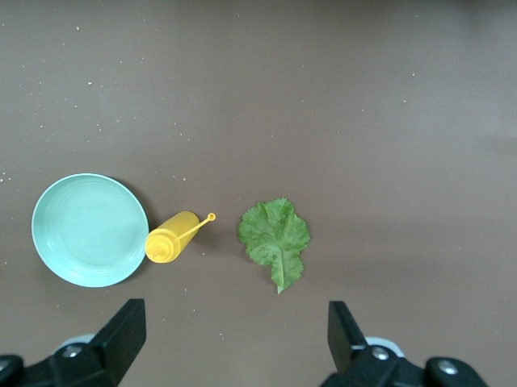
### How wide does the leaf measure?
10.9 centimetres

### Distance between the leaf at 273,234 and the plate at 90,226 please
32.1 centimetres

